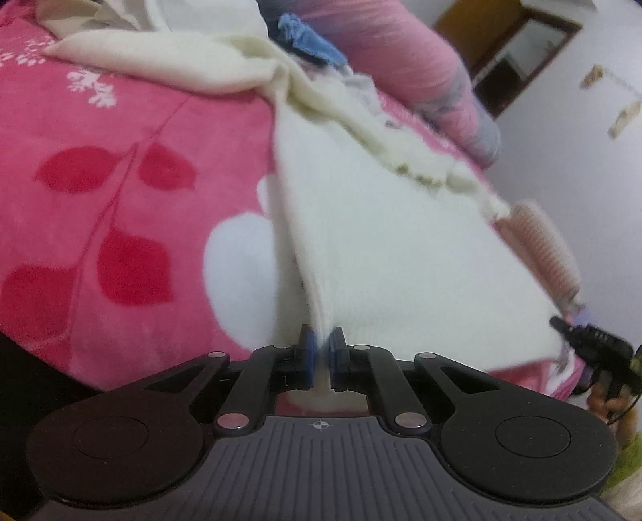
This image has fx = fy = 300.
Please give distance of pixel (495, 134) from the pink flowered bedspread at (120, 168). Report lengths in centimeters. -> The distance is about 132.2 centimeters.
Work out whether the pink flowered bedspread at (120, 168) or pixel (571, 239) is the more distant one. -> Pixel (571, 239) is further.
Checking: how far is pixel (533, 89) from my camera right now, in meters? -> It's about 1.513 meters away.
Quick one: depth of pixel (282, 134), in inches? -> About 11.1 inches.
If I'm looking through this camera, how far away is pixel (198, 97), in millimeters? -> Roughly 274 millimeters from the viewpoint.
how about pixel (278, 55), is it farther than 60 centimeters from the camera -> No
